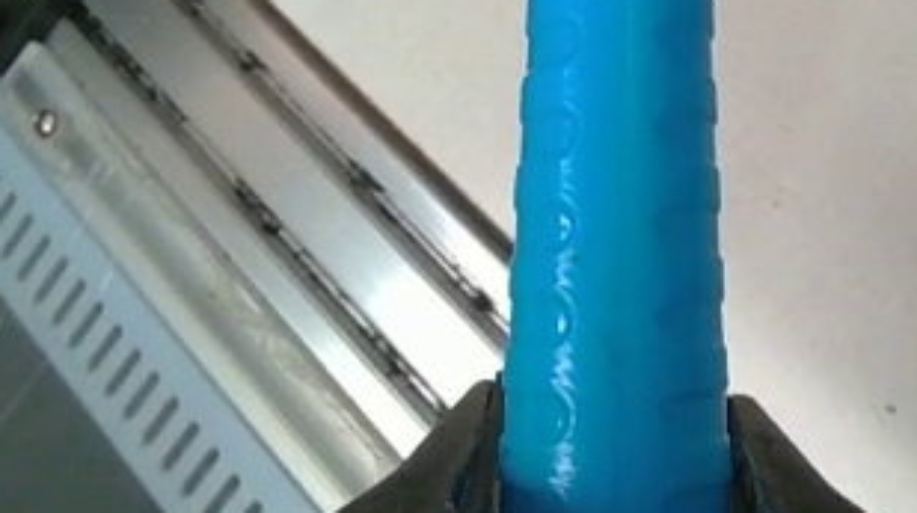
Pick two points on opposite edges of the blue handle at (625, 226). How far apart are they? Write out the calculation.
Real size ≈ 1.9 cm
Edges: (519, 228), (717, 225)
Size in the image = √((717 − 519)² + (228 − 225)²) = 198 px
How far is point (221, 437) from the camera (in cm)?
34.5
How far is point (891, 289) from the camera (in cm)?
28.2
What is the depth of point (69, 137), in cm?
37.8
